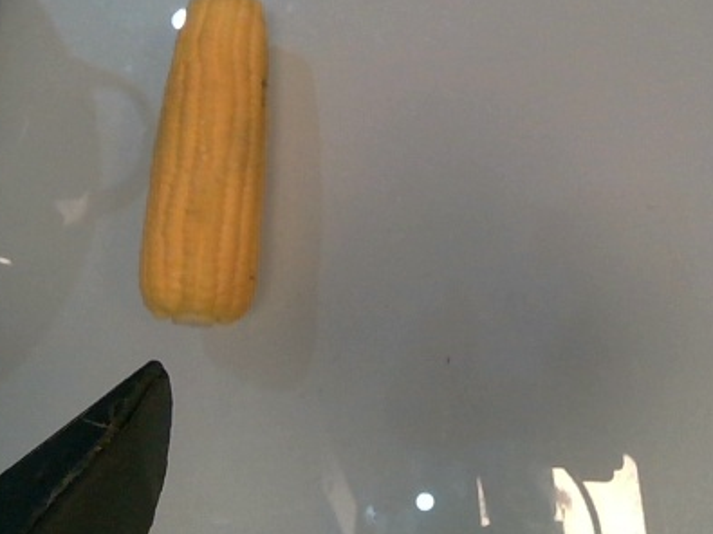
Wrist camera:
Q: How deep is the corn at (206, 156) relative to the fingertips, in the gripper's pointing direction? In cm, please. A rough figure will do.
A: 20
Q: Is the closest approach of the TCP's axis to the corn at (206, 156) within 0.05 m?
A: no
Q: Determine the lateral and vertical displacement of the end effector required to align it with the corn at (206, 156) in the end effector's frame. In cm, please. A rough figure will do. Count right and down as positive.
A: (-9, 6)
